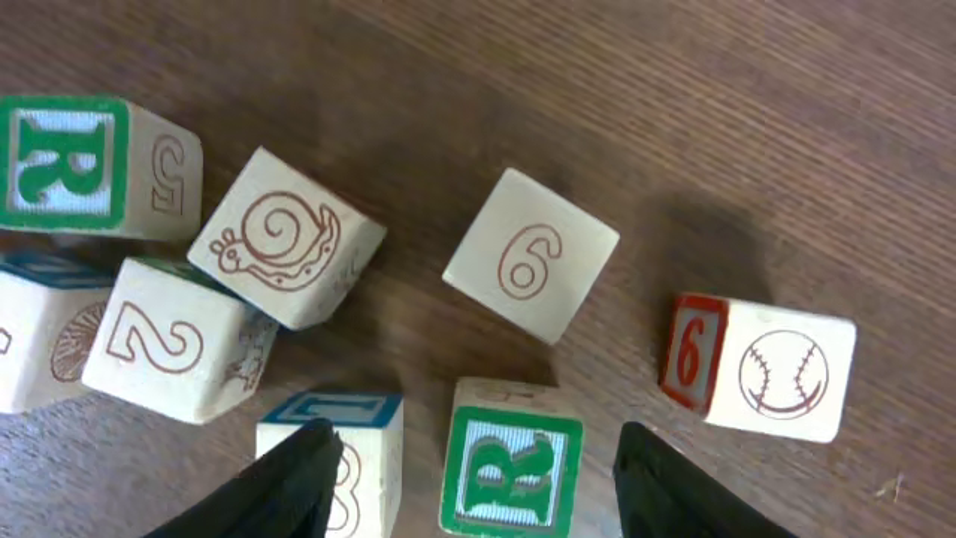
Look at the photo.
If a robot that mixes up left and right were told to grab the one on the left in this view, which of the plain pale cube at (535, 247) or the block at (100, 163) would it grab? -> the plain pale cube
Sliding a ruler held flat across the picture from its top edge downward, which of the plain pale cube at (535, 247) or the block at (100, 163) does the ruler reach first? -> the block
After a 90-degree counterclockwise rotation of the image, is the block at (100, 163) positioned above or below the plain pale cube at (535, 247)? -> below
